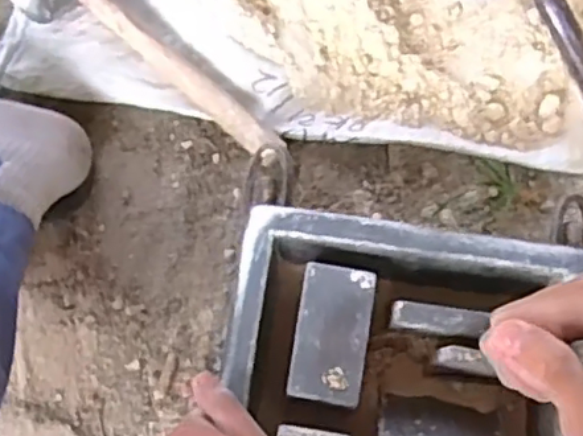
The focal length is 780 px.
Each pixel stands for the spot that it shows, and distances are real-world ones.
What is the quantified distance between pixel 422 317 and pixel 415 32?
309 millimetres

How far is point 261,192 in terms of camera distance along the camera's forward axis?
610 mm

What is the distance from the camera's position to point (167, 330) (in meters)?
0.65

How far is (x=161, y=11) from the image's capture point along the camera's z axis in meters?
0.72

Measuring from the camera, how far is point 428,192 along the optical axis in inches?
27.17

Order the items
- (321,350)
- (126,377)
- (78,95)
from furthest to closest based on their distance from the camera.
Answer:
(78,95)
(126,377)
(321,350)

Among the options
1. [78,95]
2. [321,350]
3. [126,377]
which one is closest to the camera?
[321,350]

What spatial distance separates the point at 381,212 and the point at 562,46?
0.704 ft

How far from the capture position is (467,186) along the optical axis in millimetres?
690

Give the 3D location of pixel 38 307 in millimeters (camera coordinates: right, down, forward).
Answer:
(-216, 77, 654)

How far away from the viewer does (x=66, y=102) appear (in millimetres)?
705

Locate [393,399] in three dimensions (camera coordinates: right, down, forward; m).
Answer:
(0.075, 0.135, 0.569)

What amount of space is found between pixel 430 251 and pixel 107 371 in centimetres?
28.9

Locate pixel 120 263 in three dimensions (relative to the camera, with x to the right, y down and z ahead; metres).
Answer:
(-0.148, 0.040, 0.670)

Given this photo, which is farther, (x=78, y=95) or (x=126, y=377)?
(x=78, y=95)

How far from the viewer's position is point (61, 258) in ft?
2.20

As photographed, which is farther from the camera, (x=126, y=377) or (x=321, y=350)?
(x=126, y=377)

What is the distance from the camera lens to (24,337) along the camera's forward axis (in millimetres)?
648

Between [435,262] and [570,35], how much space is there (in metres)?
0.27

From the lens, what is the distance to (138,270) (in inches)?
26.28

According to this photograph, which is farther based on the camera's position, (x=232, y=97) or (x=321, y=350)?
(x=232, y=97)

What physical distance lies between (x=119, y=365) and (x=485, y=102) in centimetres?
39.2

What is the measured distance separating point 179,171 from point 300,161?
10.8 cm
